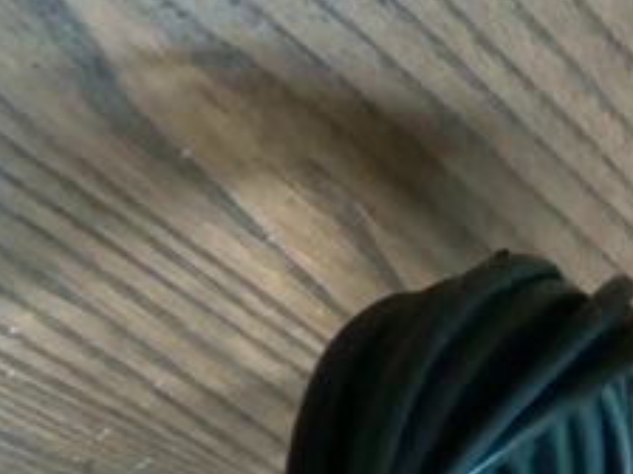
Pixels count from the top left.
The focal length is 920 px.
foreground pick, the point at column 521, row 238 vs the point at column 9, row 40:
point at column 9, row 40
camera depth of the point at column 94, row 351 (inches):
6.4
the point at column 397, row 66 depth beyond the point at column 100, row 32 (inches):
0.8
lens-to-point at column 436, row 18 distance (inches):
5.9
viewer distance to the point at column 512, row 105 (inches):
6.5
